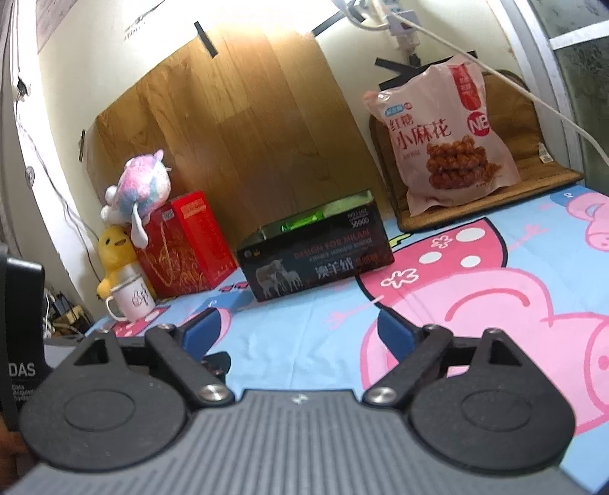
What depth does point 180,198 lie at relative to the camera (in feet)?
1.760

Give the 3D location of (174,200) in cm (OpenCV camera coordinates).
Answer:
(-24.4, -8.7, 51.9)

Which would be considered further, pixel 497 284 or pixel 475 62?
pixel 475 62

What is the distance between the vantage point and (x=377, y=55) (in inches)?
17.77

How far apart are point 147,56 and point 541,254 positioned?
86.9 cm

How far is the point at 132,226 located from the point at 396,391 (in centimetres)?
61.1

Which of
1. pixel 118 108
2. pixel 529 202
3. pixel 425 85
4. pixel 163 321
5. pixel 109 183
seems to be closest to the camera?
pixel 529 202

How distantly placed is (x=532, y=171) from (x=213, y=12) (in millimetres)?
755

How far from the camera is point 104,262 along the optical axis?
1.947 ft

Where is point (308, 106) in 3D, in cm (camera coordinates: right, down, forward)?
(2.0, -26.6, 50.0)

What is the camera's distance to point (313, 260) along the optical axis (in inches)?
14.50

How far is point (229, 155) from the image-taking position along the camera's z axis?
22.99 inches

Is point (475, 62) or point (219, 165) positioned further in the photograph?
point (219, 165)

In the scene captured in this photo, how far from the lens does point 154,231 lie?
0.559 m

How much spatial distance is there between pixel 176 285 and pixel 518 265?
62.7 centimetres

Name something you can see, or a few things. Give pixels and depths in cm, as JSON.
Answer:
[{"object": "wooden panel", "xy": [236, 125], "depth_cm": 55.3}, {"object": "tin box", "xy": [316, 259], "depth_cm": 36.7}]

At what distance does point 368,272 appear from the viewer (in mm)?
358

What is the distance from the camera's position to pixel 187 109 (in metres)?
0.567
